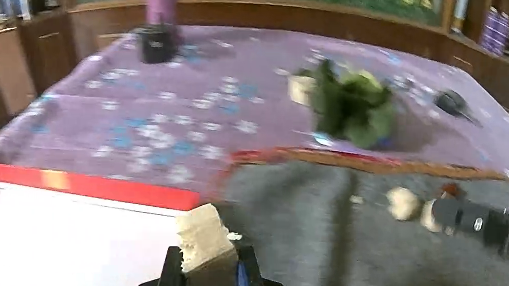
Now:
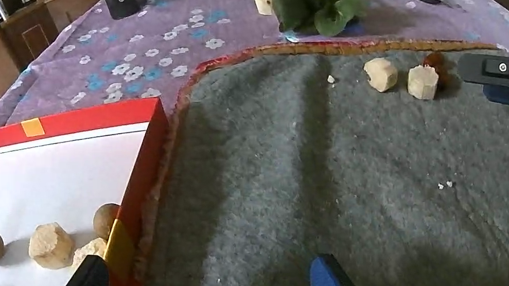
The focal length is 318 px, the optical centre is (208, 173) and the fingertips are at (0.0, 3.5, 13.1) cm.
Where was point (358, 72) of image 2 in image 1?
[381, 195]
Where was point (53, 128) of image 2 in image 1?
[80, 187]
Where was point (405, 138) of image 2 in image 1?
[412, 272]
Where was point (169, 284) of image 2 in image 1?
out of view
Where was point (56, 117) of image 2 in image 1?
[85, 176]
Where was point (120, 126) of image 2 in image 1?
[152, 206]
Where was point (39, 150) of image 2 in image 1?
[59, 202]
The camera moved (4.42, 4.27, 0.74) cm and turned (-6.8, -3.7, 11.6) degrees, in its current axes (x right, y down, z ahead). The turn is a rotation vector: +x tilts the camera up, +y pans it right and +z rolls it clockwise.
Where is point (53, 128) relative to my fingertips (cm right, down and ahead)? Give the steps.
In image 1: (80, 187)
Lens distortion: too large to triangulate
Depth ≈ 26.3 cm
Right of the camera ≈ -14.1 cm
Down from the camera ≈ -4.1 cm
From the fingertips = (right, down, depth) - fingertips = (-14.1, -4.1, 26.3) - (0.0, 3.5, 13.1) = (-14.1, -7.6, 13.2) cm
Between the fingers? no
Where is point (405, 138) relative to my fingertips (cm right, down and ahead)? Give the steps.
In image 1: (412, 272)
Lens distortion: too large to triangulate
Depth ≈ 18.8 cm
Right of the camera ≈ 13.6 cm
Down from the camera ≈ -2.5 cm
From the fingertips = (right, down, depth) - fingertips = (13.6, -2.5, 18.8) - (0.0, 3.5, 13.1) = (13.6, -6.0, 5.7) cm
Between the fingers? no
